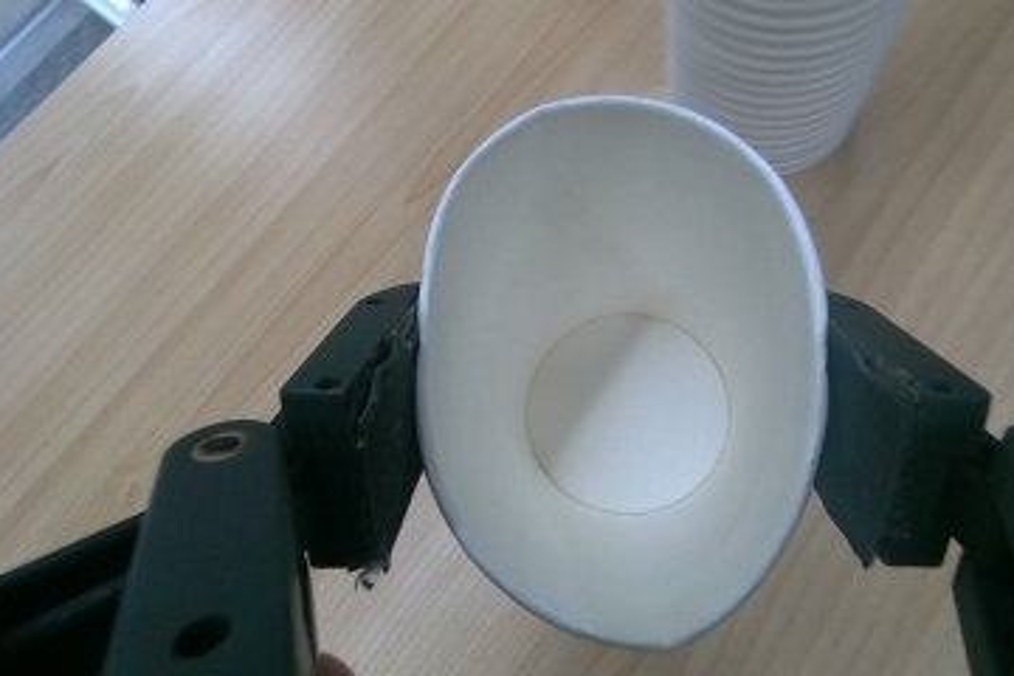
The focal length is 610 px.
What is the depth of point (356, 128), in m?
0.272
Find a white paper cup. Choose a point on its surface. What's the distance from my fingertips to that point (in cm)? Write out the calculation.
Where the fingertips would meet: pixel (623, 349), depth ≈ 11.2 cm
White paper cup: pixel (621, 401), depth ≈ 14.4 cm
Ahead = object depth − fingertip depth = 14.4 − 11.2 = 3.2 cm
Right of the fingertips ≈ 0.2 cm
Down from the fingertips ≈ 1.3 cm
Total distance = √(ahead² + right² + down²) = √(3.2² + 0.2² + 1.3²) = 3.5 cm
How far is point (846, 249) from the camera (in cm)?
21.9
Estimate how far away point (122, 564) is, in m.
0.068
